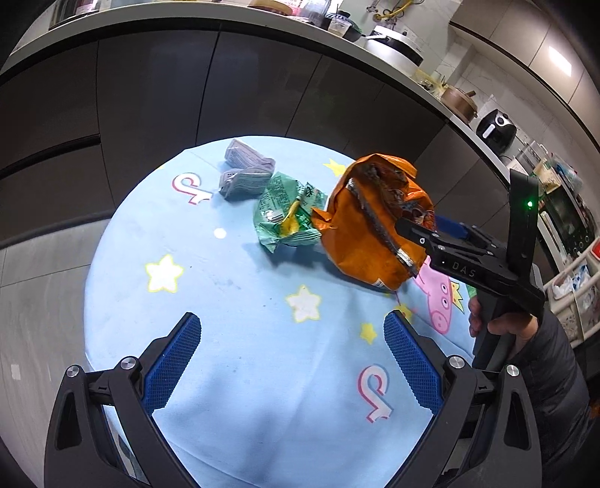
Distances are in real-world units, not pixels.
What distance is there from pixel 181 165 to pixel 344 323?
274mm

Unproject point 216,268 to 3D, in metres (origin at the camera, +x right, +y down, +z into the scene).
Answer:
(-0.074, 0.015, 0.208)

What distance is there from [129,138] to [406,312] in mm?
827

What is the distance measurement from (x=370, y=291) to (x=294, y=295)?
0.319 feet

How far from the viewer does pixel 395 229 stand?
0.22 meters

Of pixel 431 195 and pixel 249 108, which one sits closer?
pixel 249 108

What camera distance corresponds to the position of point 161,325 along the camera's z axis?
0.16 m

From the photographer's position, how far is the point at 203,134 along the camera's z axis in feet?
2.15

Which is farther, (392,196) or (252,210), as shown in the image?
(252,210)

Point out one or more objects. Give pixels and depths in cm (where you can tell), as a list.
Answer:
- white cart [578,289]
- green wrapper [288,214]: 21.9 cm
- round blue cartoon table [233,293]: 20.1 cm
- crumpled grey packet [246,173]: 24.2 cm
- orange noodle wrapper [369,229]: 23.1 cm

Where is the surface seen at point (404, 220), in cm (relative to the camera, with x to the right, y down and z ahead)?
(11.0, -3.1, 21.1)

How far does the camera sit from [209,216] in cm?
23.7

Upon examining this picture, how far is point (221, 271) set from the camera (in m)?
0.21

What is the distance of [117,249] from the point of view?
0.572 feet

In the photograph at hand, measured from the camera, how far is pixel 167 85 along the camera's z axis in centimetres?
44.4

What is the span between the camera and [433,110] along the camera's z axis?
92.9cm

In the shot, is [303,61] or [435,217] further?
[303,61]

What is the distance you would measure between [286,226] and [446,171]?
1.44m
